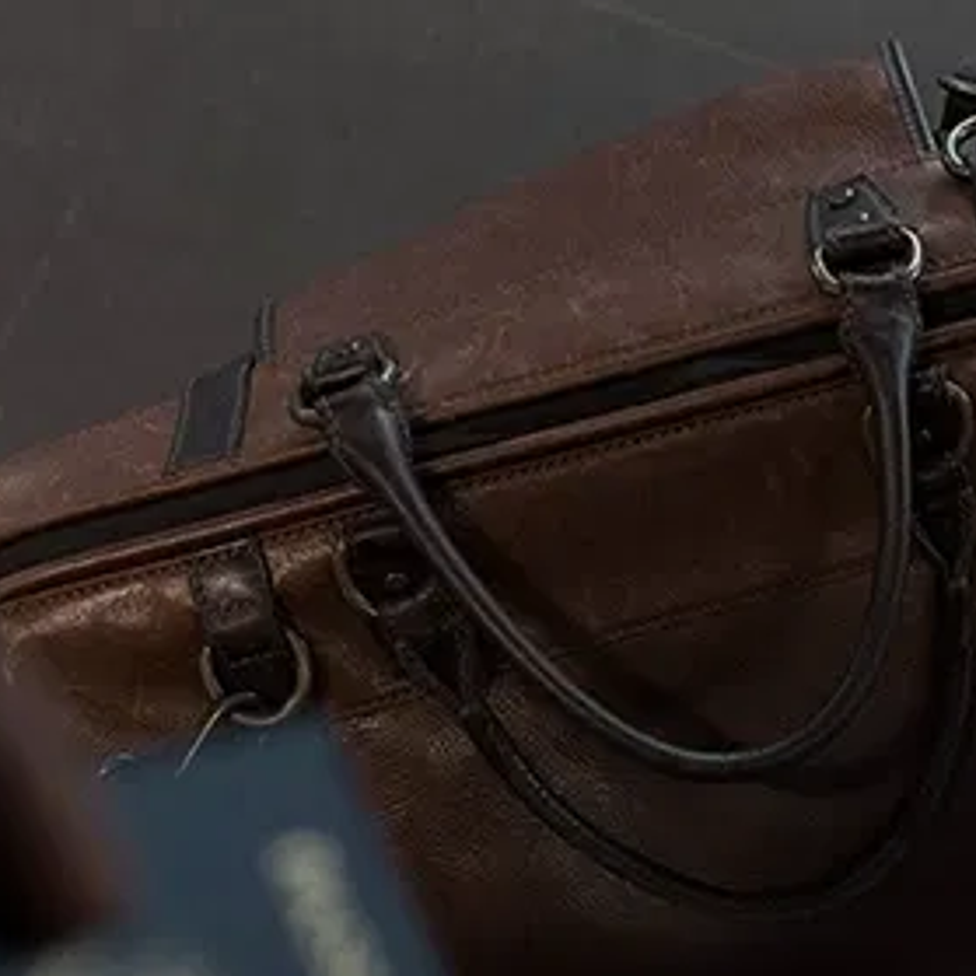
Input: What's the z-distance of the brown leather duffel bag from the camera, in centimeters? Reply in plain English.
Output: From the lens, the brown leather duffel bag is about 103.4 cm away.
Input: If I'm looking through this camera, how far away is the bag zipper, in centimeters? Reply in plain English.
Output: The distance from the camera to the bag zipper is 102.5 cm.
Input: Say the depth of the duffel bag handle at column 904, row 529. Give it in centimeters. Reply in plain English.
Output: From the lens, the duffel bag handle at column 904, row 529 is about 97.5 cm away.
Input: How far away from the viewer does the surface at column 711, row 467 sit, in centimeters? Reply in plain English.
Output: The distance from the camera to the surface at column 711, row 467 is 102.3 cm.
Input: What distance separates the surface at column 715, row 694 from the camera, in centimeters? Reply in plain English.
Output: From the viewpoint of this photo, the surface at column 715, row 694 is 105.1 cm away.
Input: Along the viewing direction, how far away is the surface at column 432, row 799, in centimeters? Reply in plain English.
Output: The depth of the surface at column 432, row 799 is 107.7 cm.
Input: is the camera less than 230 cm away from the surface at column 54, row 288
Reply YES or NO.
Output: YES
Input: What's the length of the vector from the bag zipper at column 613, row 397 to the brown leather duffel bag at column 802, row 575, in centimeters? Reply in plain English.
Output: Taking depth into account, the bag zipper at column 613, row 397 and the brown leather duffel bag at column 802, row 575 are 7.9 cm apart.
